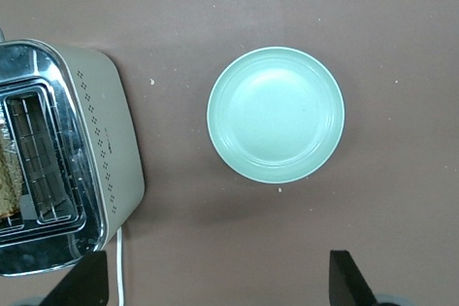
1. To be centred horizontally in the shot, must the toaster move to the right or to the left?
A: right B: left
A
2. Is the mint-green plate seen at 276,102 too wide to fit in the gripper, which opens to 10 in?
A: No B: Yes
A
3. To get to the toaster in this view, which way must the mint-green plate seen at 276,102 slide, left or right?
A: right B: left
B
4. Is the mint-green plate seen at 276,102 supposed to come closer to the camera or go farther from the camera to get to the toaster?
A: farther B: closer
B
